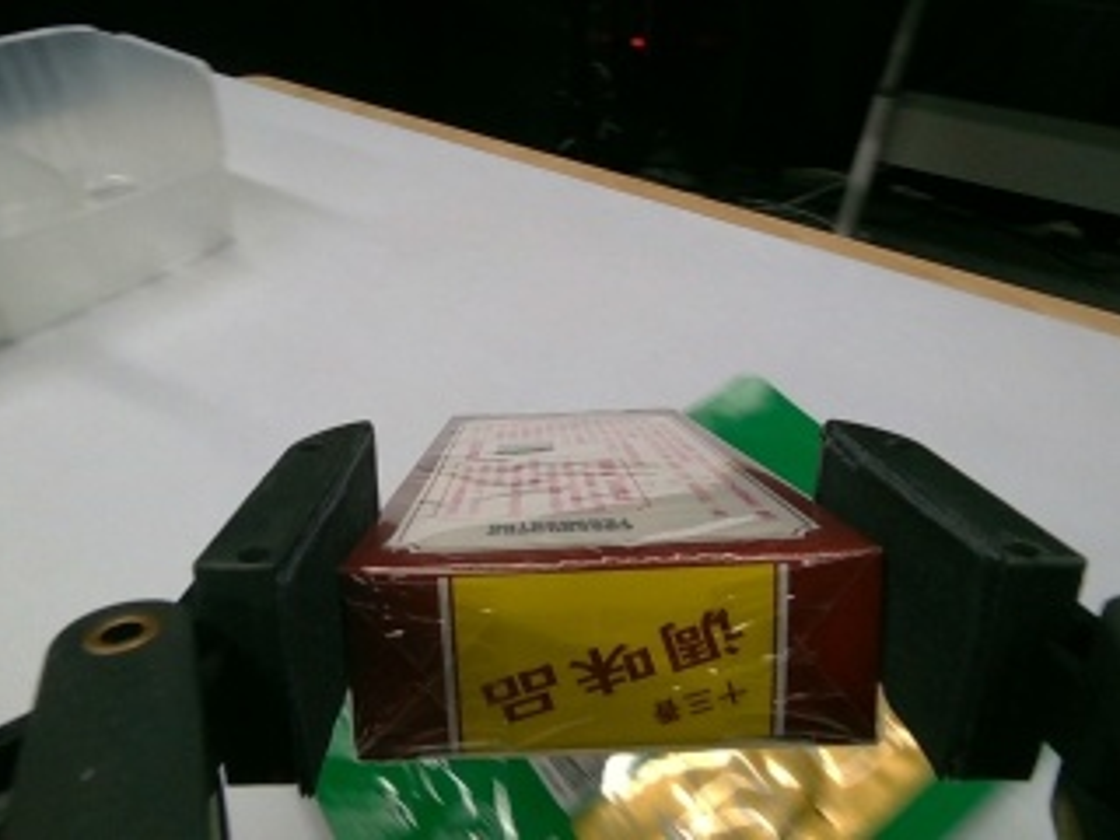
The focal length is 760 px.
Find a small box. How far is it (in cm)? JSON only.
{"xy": [614, 607], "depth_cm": 7.7}
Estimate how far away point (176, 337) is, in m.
0.367
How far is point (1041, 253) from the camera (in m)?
1.815
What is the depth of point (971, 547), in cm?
6.8
